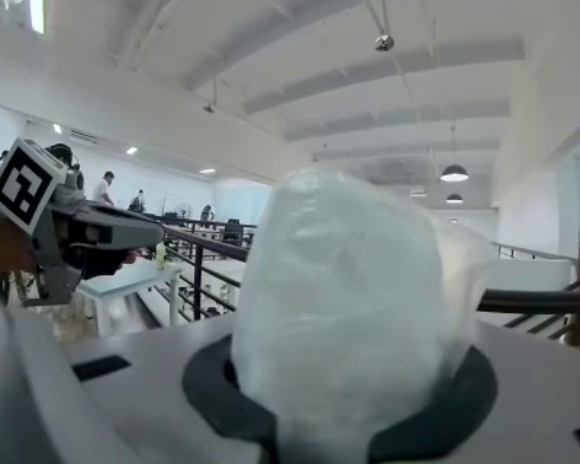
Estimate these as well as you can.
Could you tell me how far apart point (319, 116) and point (283, 108) really are? Tell me briefly.
Point (319, 116) and point (283, 108) sit about 0.72 m from each other.
So how far away from us is point (384, 118) in this picture? Tell me briefly.
Looking through the camera, point (384, 118) is about 3.24 m away.
Estimate the depth separation of point (283, 108) relative to point (489, 26). Tell me briefly.
The distance from the camera to point (283, 108) exceeds that to point (489, 26) by 2.70 m.
Which has the larger depth value, point (319, 116) or point (506, 73)? Tell me briefly.
When point (319, 116) and point (506, 73) are compared by camera distance, the farther is point (319, 116).
Range to point (551, 247)? Tell me briefly.
Along the camera's viewing axis, point (551, 247) is 1.40 m out.
How far does the camera sit from point (540, 177)? Tell me briefly.
Measured from the camera, point (540, 177) is 1.49 m away.
How long would a straight line from point (384, 118) to point (551, 247) be? Tell me briefly.
The distance from point (384, 118) to point (551, 247) is 3.24 m.
How far does point (506, 73) sit from point (489, 26)? Tell me briefly.
The distance separating point (489, 26) and point (506, 73) is roughly 0.86 m.
